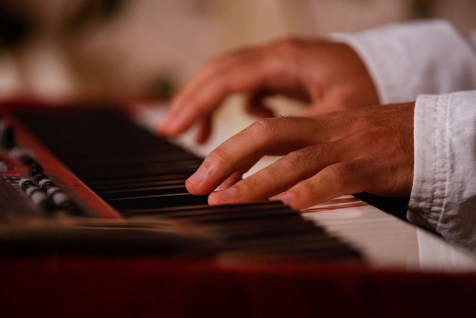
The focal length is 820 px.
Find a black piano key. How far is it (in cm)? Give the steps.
Position in the image: (158, 200)
Endpoints: (108, 202), (208, 198)
Size in the image = √((208 − 108)² + (202 − 198)²) = 100 px
Physical size ≈ 8.0 cm
Depth = focal length × physical size ÷ size in the image = 820 × 8.0 ÷ 100 = 65.6 cm
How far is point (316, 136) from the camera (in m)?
0.702
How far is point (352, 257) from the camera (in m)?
0.514
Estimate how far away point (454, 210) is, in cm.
69.6
